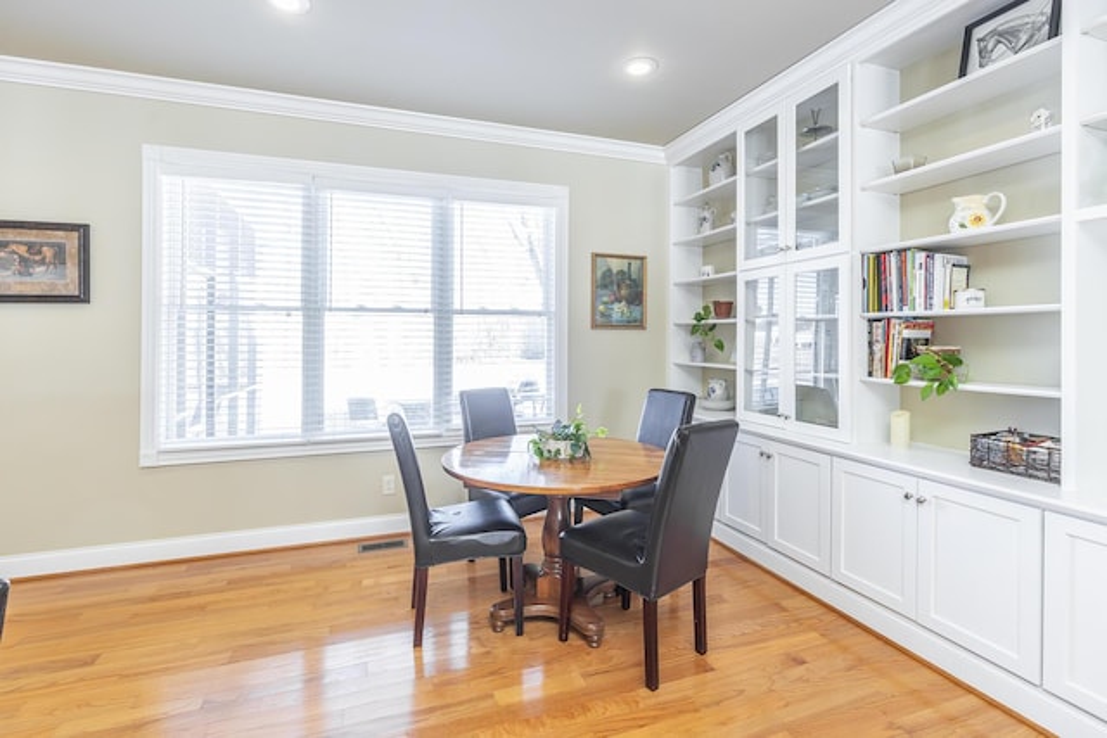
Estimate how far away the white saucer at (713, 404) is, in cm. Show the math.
Edge pixels: (697, 403), (734, 406)
Physical size ≈ 25.2 cm
Size in pixels = √((734 - 697)² + (406 - 403)²) = 37 px
Focal length ≈ 560 px
Distance = focal length × physical size / size in pixels = 560 × 25.2 / 37 = 381.4 cm
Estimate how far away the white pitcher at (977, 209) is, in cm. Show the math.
Edge pixels: (950, 215), (1007, 207)
Physical size ≈ 23.8 cm
Size in pixels = √((1007 - 950)² + (215 - 207)²) = 58 px
Distance = focal length × physical size / size in pixels = 560 × 23.8 / 58 = 229.8 cm
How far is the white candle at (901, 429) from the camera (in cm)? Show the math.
Edge pixels: (900, 409), (899, 448)
Physical size ≈ 18.2 cm
Size in pixels = √((900 - 899)² + (448 - 409)²) = 39 px
Distance = focal length × physical size / size in pixels = 560 × 18.2 / 39 = 261.3 cm
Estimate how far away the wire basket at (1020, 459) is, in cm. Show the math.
Edge pixels: (970, 442), (1061, 461)
Physical size ≈ 35.7 cm
Size in pixels = √((1061 - 970)² + (461 - 442)²) = 93 px
Distance = focal length × physical size / size in pixels = 560 × 35.7 / 93 = 215.0 cm
